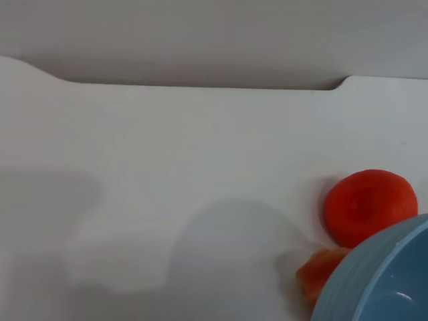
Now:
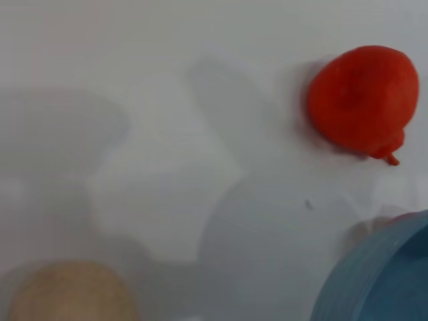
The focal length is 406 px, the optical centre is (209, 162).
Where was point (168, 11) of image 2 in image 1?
[213, 131]
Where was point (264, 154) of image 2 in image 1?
[287, 254]
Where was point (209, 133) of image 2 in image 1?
[243, 233]
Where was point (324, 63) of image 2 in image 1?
[336, 179]
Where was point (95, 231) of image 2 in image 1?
[149, 312]
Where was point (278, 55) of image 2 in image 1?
[299, 170]
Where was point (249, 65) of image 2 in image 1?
[275, 177]
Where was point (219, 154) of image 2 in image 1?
[250, 251]
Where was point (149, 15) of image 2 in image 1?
[199, 134]
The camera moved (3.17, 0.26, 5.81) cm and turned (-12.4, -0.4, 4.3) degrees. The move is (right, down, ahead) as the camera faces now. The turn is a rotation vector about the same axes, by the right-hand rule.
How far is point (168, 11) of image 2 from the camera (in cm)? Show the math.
Match in image 1: (213, 131)
Lens distortion: small
With the camera's turn undone = (213, 131) rotated by (12.4, 0.4, -4.3) degrees = (210, 39)
Disparity in x = 210 - 168 = 42 px
Pixels from centre = 210 - 209 = 1 px
Depth = (focal length · move right - pixels from centre · move ahead) / disparity = (406 · 3.17 - 1 · 5.81) / 42 = (1287.02 - 5.81) / 42 = 1281.21 / 42 = 30.5 cm
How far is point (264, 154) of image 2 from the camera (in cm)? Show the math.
Match in image 1: (287, 254)
Lens distortion: small
With the camera's turn undone = (287, 254) rotated by (12.4, 0.4, -4.3) degrees = (291, 159)
Disparity in x = 291 - 264 = 27 px
Pixels from centre = 291 - 209 = 82 px
Depth = (focal length · move right - pixels from centre · move ahead) / disparity = (406 · 3.17 - 82 · 5.81) / 27 = (1287.02 - 476.42) / 27 = 810.6 / 27 = 30.0 cm
